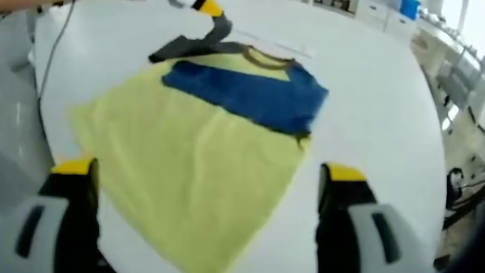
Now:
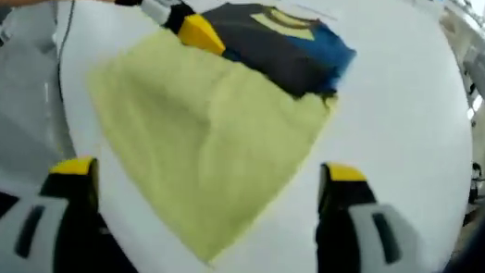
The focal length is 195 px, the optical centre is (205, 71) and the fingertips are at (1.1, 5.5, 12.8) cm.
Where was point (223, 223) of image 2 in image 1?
[215, 252]
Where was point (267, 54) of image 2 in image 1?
[246, 96]
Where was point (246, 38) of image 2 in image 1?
[226, 80]
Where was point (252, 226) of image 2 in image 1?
[242, 254]
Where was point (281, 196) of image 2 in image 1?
[265, 229]
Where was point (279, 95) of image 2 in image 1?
[257, 138]
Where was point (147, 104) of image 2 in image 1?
[133, 145]
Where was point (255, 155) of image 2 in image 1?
[239, 194]
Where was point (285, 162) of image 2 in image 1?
[266, 200]
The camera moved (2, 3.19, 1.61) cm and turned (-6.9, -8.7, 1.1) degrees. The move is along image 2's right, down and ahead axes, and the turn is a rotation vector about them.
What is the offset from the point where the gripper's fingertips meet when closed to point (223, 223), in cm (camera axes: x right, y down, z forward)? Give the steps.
In image 1: (215, 252)
Lens distortion: noticeable, but triangulation still works here
Corrected for the turn = (215, 252) rotated by (6.9, 8.7, -1.1) degrees = (246, 215)
Parallax in x = 246 - 223 = 23 px
Pixels from centre = 246 - 205 = 41 px
Depth = (focal length * move right - pixels from centre * move ahead) / parallax = (195 * 2 - 41 * 1.61) / 23 = (390 - 66.01) / 23 = 323.99 / 23 = 14.1 cm
Right of the camera ≈ 1.7 cm
Down from the camera ≈ 14.2 cm
From the fingertips = (right, down, depth) - fingertips = (1.7, 14.2, 14.1) - (1.1, 5.5, 12.8) = (0.6, 8.7, 1.3) cm
Between the fingers? no
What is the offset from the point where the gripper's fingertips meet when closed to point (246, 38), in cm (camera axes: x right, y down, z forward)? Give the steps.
In image 1: (226, 80)
Lens distortion: small
Corrected for the turn = (226, 80) rotated by (6.9, 8.7, -1.1) degrees = (257, 56)
Parallax in y = 56 - 38 = 18 px
Pixels from centre = 56 - 71 = -15 px
Depth = (focal length * move down - pixels from centre * move ahead) / parallax = (195 * 3.19 - (-15) * 1.61) / 18 = (622.05 - (-24.15)) / 18 = 646.2 / 18 = 35.9 cm
Right of the camera ≈ 7.9 cm
Down from the camera ≈ -6.3 cm
From the fingertips = (right, down, depth) - fingertips = (7.9, -6.3, 35.9) - (1.1, 5.5, 12.8) = (6.8, -11.8, 23.1) cm
Between the fingers? no
